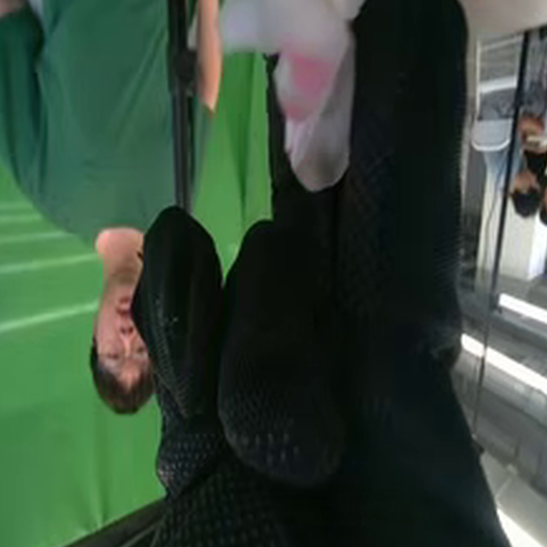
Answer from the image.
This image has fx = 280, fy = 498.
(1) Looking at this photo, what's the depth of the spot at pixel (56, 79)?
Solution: around 608 millimetres
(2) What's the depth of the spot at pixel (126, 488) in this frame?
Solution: around 1010 millimetres
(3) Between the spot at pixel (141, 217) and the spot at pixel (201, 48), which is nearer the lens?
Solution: the spot at pixel (141, 217)
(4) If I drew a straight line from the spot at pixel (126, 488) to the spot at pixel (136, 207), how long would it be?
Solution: around 620 millimetres
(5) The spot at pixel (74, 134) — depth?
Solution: around 633 millimetres
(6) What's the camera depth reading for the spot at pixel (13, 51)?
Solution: around 595 millimetres
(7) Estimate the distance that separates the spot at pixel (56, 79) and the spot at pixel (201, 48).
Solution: around 387 millimetres
